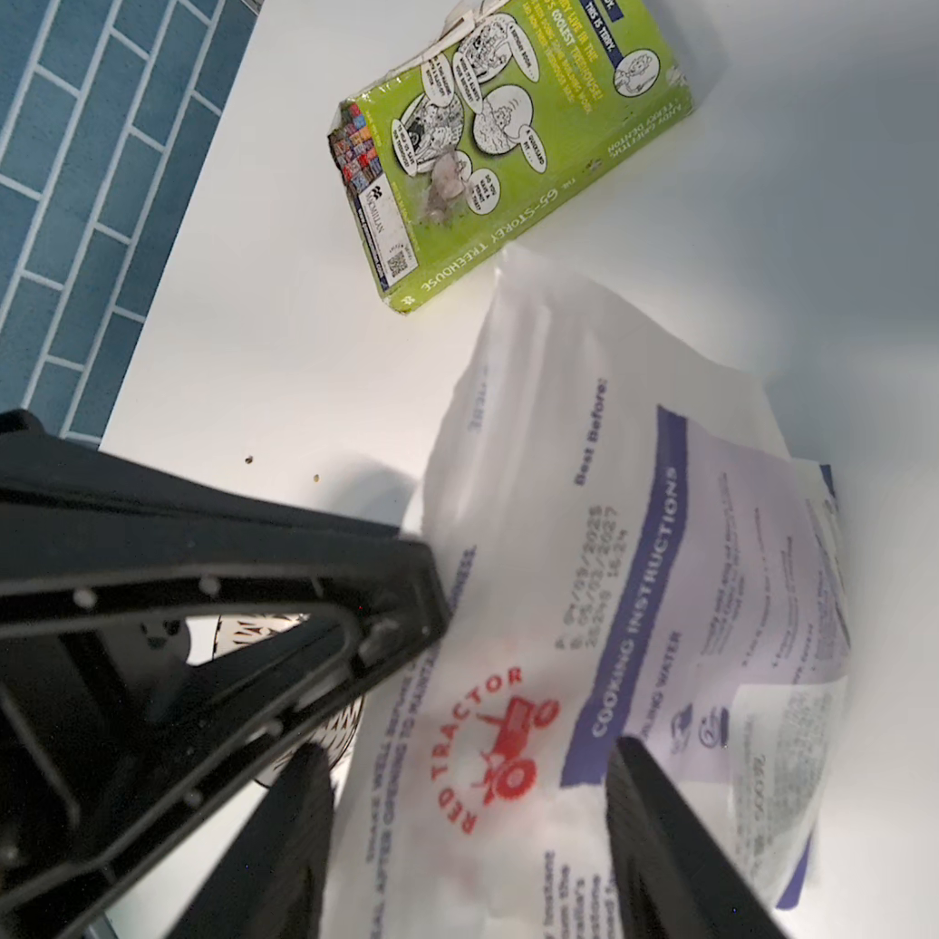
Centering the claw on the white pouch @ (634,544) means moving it 0.032 m to the right and 0.020 m up.
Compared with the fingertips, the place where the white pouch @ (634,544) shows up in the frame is higher.
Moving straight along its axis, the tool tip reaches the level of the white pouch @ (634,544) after 0.026 m.
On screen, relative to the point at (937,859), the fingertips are higher.
